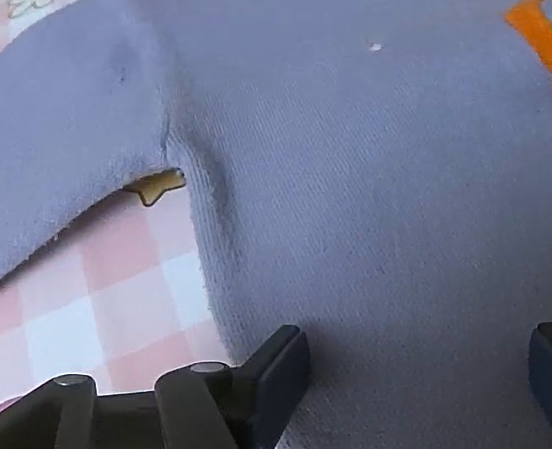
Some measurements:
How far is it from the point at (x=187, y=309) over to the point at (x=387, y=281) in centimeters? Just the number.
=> 6.2
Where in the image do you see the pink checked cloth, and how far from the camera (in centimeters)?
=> (x=24, y=282), 20.6 cm
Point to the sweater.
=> (x=386, y=113)
